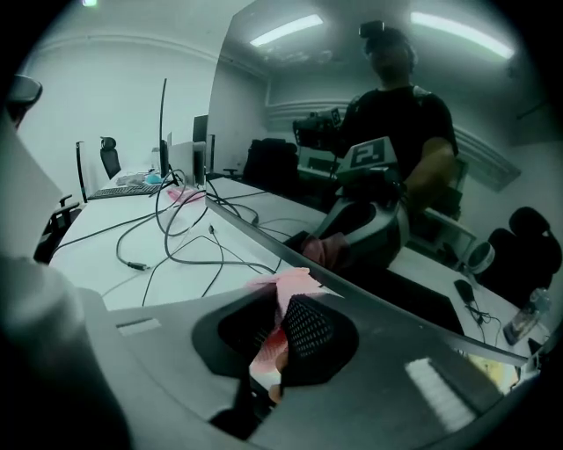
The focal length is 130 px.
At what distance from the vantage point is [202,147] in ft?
1.864

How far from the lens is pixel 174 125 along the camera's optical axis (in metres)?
1.706

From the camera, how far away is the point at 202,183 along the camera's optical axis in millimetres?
650

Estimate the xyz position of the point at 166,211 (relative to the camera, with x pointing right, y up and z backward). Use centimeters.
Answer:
(-42.8, 3.4, -40.1)

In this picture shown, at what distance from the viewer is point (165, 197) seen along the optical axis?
49.8cm

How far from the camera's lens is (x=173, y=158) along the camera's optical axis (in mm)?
771

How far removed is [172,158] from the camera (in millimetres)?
787

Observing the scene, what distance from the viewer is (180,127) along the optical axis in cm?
180.5

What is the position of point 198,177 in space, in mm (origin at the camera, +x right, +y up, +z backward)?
(-460, 240, -641)

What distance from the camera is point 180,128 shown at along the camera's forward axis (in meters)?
1.821

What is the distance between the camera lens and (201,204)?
48.7 centimetres

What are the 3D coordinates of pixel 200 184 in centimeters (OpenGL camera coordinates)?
(-45.1, 20.2, -65.1)
